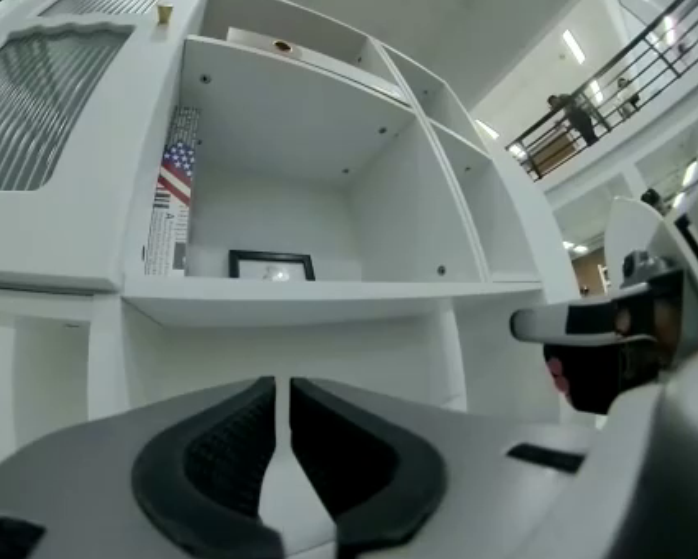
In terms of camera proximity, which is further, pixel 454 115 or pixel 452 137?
pixel 454 115

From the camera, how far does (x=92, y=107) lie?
0.312 ft

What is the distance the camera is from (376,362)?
0.553m

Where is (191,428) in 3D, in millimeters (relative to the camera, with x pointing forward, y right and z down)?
(54, -41, 43)

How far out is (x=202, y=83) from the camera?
9.52 inches

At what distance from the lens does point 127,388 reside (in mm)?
108

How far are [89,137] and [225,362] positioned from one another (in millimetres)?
375

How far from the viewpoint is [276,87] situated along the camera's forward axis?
0.954ft

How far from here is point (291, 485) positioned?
0.390 meters

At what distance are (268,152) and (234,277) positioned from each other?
0.249m

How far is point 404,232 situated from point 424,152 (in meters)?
0.143

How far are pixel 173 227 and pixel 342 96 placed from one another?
0.323 metres

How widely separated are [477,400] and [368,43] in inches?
36.87

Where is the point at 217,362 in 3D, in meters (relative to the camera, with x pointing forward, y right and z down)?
(0.368, -0.213, 0.145)

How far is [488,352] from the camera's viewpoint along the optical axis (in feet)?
2.013

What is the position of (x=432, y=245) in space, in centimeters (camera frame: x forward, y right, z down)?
(40.1, 13.5, -5.2)

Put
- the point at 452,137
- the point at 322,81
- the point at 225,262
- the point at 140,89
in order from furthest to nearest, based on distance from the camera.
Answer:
the point at 452,137 > the point at 225,262 > the point at 322,81 > the point at 140,89

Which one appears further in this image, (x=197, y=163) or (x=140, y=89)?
(x=197, y=163)

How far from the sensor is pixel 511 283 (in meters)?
0.396

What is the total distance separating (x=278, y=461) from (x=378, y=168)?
59.9 cm

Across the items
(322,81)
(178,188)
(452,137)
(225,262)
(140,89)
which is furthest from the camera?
(452,137)

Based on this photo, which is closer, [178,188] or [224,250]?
[178,188]

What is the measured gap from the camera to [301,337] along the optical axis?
46.4cm
